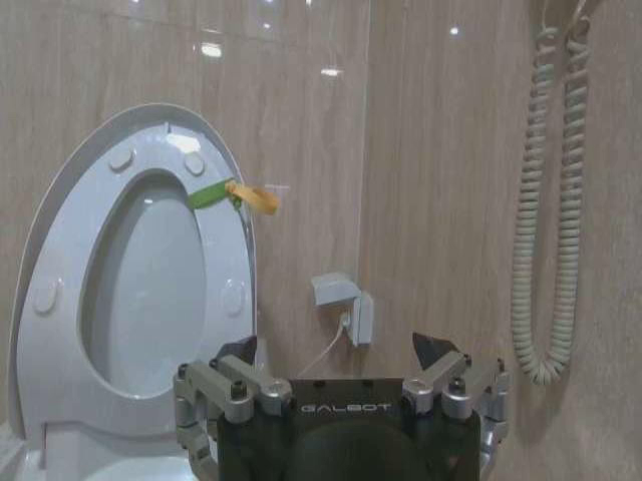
The distance from the camera to point (6, 38) is 30.6 inches.
The distance from the raised lid at (151, 282) to point (540, 161) is 24.7 inches.
The distance between the lens and the raised lid at (151, 282) is 24.2 inches.
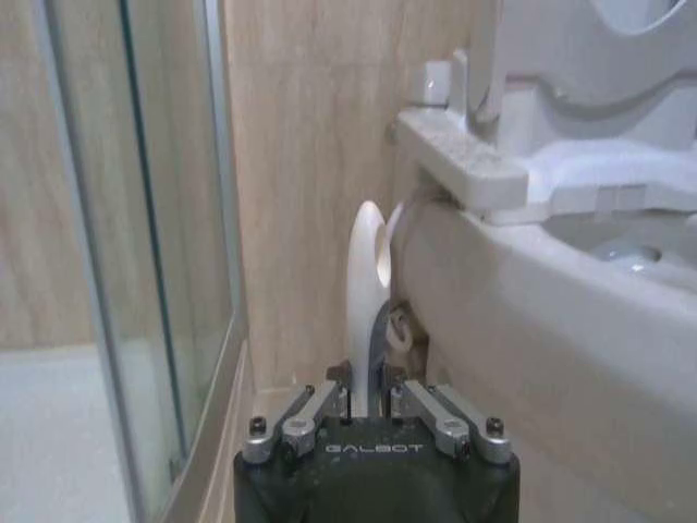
The distance from the camera to point (558, 277) is 14.1 inches.
The distance from point (558, 277) to point (562, 147) is 8.4 inches.
The distance between the lens and point (86, 124) is 12.2 inches.
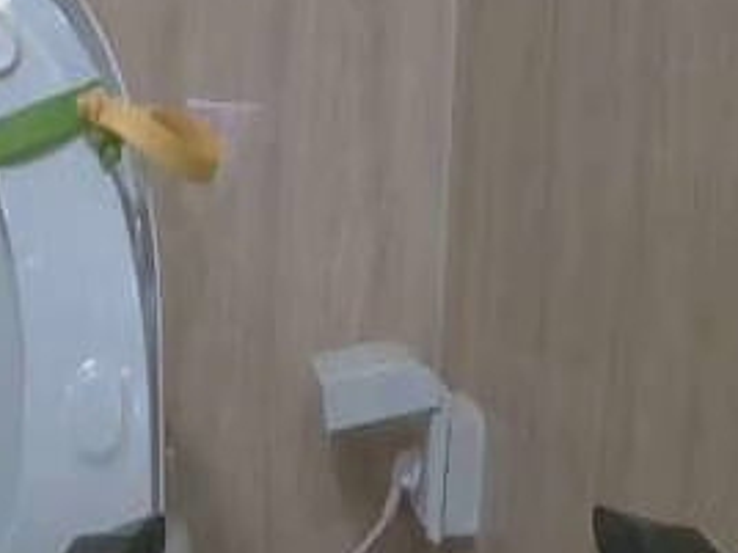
The distance from the camera to point (450, 469) is 33.9 inches.
The distance from point (221, 504) to point (450, 469) is 9.8 inches.
The distance between the lens and point (31, 169) is 23.5 inches.
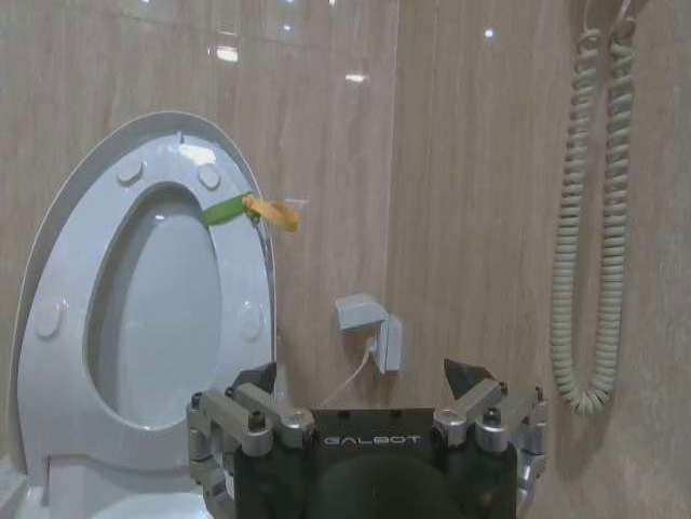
The distance from the camera to the glossy wall tiles at (325, 65) is 36.5 inches.
The distance from point (9, 225) to the glossy wall tiles at (325, 65) is 31.4 inches.
The distance between the lens and point (419, 314) is 29.5 inches.
